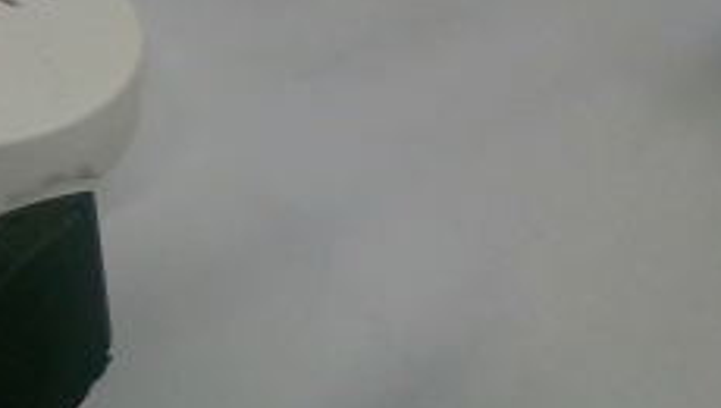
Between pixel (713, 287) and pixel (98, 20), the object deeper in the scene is pixel (713, 287).
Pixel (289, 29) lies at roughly 28.5 centimeters from the camera.
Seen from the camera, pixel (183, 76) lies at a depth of 25.1 centimeters.
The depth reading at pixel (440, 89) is 28.9 centimeters.
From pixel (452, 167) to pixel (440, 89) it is 4.5 centimeters.
